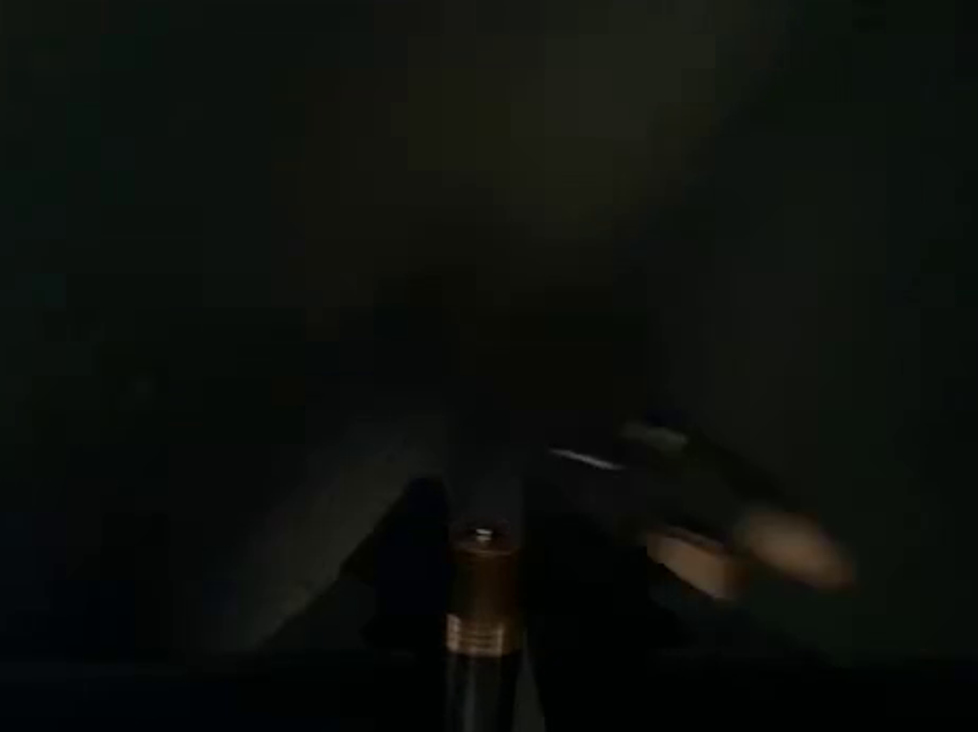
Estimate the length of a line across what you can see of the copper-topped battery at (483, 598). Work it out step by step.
Physical span ≈ 1.9 cm
Edges: (483, 526), (483, 656)
Apparent span = 656 - 526 = 130 px
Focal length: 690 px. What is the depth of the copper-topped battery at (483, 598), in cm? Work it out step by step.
Depth = focal length × physical span / apparent span = 690 × 1.9 / 130 = 10.1 cm
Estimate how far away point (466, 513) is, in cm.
17.9
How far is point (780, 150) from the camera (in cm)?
16.1
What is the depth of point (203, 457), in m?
0.178
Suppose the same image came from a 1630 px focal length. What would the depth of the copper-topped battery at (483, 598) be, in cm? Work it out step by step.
Depth = focal length × physical span / apparent span = 1630 × 1.9 / 130 = 23.8 cm
